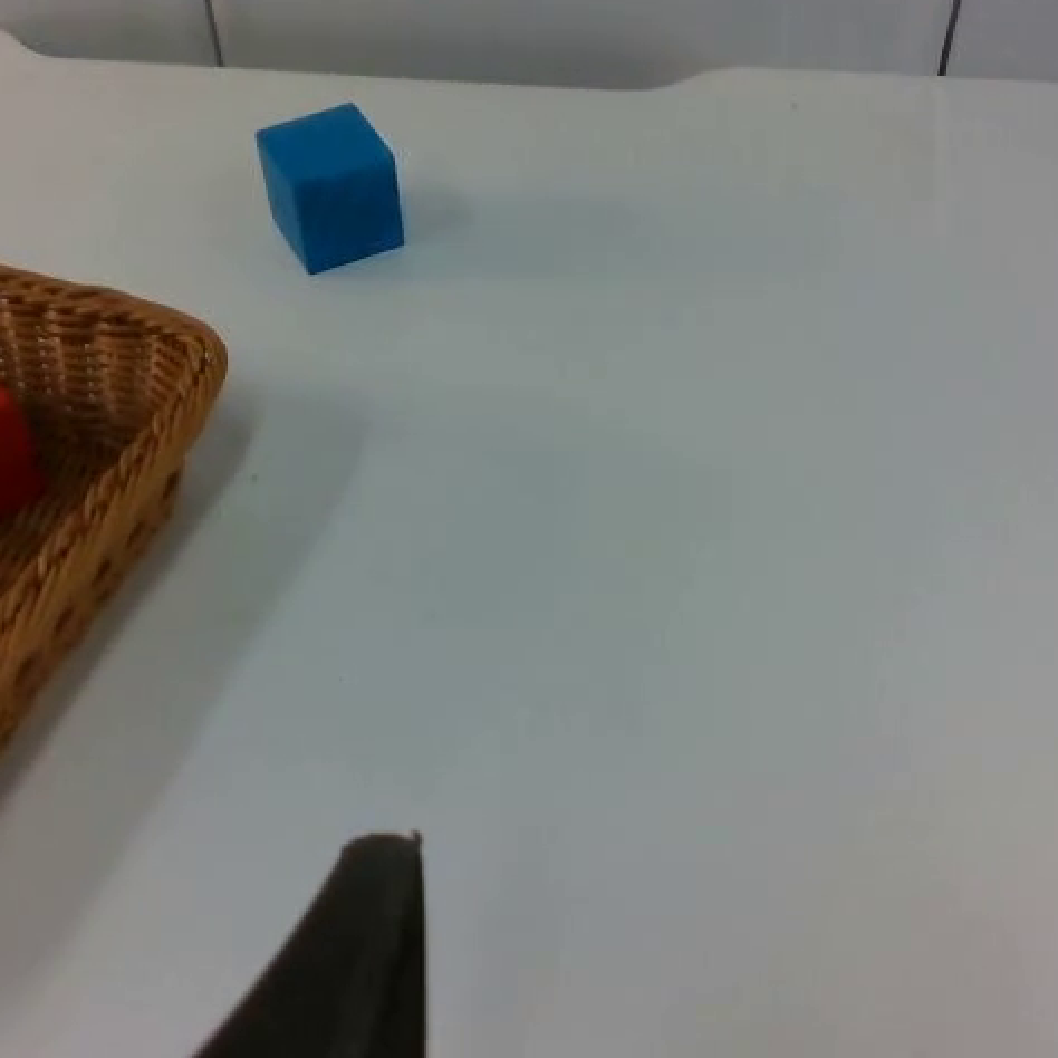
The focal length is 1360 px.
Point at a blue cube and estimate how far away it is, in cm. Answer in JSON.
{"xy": [331, 170], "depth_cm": 60.1}
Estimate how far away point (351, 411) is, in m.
0.571
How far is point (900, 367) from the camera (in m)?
0.572
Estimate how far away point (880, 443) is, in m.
0.543
